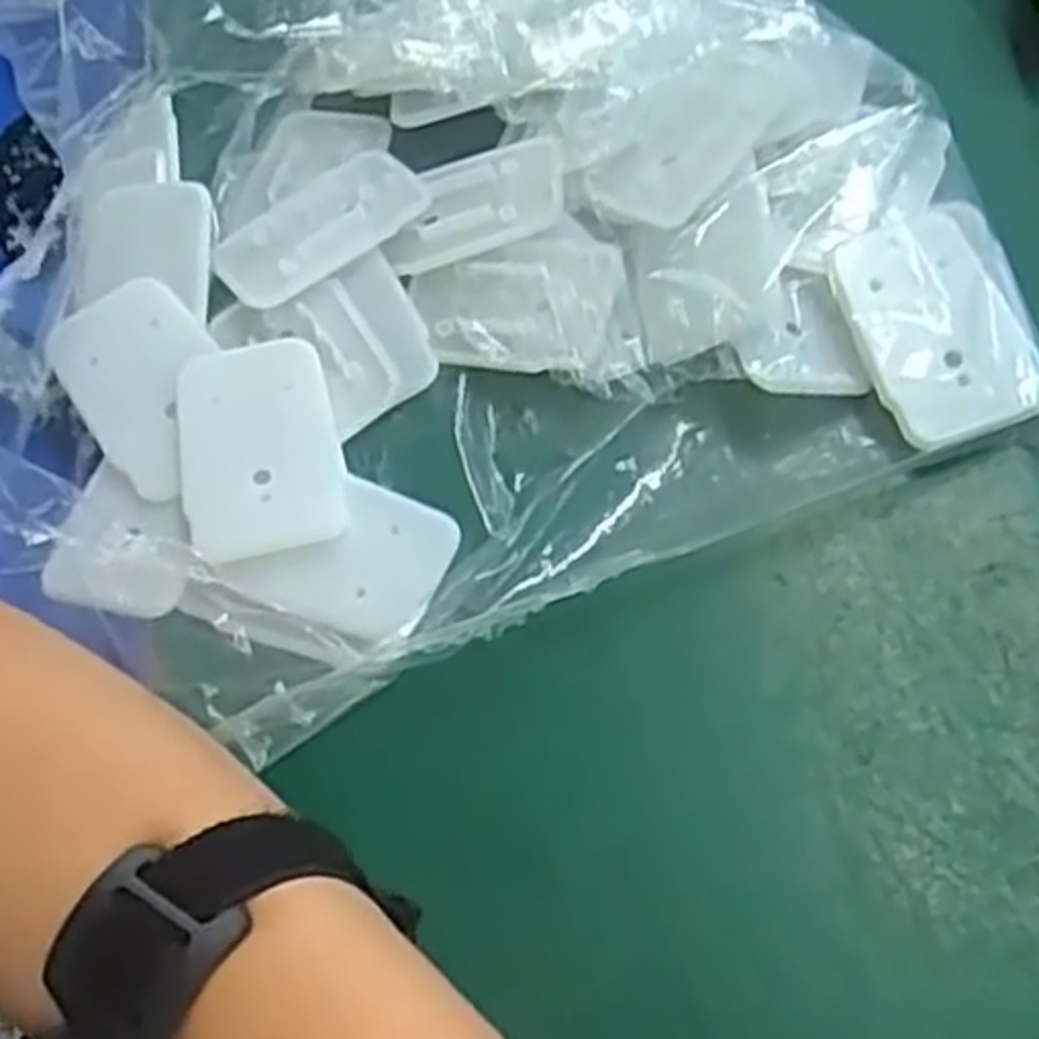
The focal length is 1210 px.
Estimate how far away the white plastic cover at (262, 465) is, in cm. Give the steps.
Opposite edges: (264, 342), (264, 557)
Real size ~ 6.1 cm
Apparent size = 557 - 342 = 215 px
Depth = focal length * real size / apparent size = 1210 * 6.1 / 215 = 34.3 cm
